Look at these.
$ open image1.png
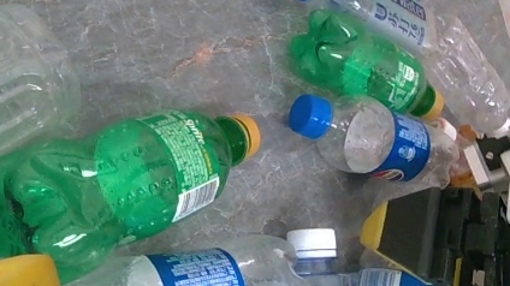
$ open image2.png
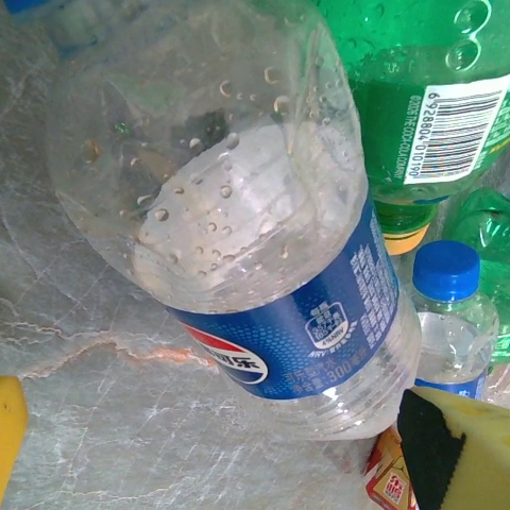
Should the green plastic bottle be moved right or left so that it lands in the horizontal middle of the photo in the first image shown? Right.
